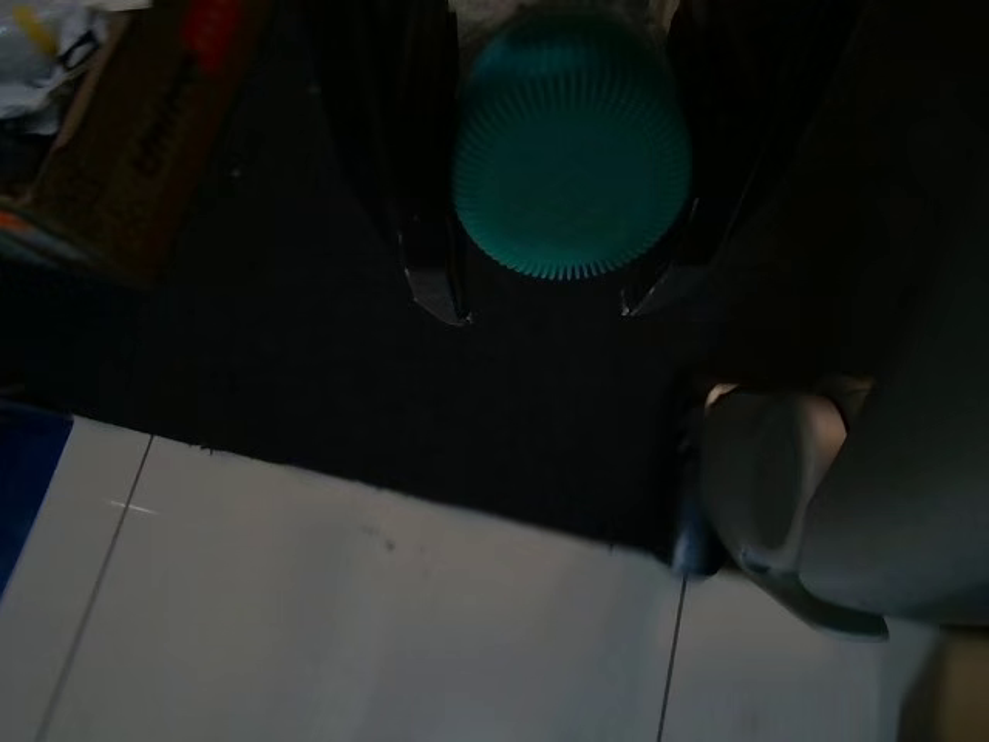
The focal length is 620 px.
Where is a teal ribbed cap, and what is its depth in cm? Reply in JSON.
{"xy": [574, 146], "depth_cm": 7.0}
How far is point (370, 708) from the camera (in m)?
0.556
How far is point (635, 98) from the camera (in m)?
0.068
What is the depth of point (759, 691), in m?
0.550
